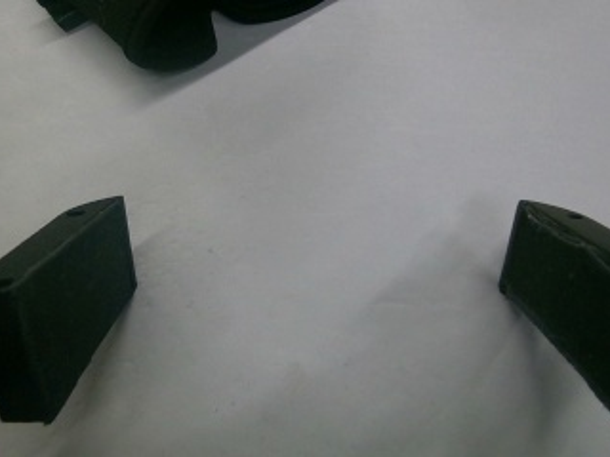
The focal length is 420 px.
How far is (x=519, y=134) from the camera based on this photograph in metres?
0.122

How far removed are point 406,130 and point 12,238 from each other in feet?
0.355

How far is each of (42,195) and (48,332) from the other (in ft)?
0.188

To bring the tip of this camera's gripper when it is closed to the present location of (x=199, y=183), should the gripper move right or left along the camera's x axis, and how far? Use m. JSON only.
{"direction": "left", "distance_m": 0.029}

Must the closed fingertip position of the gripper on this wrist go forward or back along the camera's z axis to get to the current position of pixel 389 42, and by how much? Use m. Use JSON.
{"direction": "forward", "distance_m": 0.027}

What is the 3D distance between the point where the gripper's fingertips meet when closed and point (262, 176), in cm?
1.6

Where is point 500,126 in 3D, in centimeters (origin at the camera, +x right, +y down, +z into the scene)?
(5.7, -3.0, 12.3)

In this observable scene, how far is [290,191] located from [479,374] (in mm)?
62

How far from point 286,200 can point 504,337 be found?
0.061 metres

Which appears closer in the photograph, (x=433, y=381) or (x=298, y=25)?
(x=433, y=381)

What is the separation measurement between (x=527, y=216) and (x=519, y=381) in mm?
37

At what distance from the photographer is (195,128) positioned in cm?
11.6

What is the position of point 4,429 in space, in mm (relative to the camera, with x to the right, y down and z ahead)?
(-59, 40, 79)

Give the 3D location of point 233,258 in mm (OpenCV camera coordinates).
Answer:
(-17, 7, 100)

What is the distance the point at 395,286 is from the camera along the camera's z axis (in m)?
0.100

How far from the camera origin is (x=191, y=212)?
105 millimetres

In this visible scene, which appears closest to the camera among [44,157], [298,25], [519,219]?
[519,219]

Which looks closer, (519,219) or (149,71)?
(519,219)

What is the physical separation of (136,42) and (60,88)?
0.092 feet

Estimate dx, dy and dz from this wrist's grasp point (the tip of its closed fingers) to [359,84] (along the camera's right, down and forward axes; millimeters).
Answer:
(15, -39, 18)

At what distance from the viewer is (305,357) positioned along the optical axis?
0.091 metres

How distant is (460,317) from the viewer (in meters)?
0.097

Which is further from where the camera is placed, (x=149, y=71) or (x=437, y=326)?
(x=149, y=71)

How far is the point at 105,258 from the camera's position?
77mm

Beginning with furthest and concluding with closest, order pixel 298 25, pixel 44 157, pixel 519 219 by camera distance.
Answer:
pixel 298 25
pixel 44 157
pixel 519 219

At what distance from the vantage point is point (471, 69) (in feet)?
0.432

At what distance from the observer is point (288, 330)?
9.4 centimetres
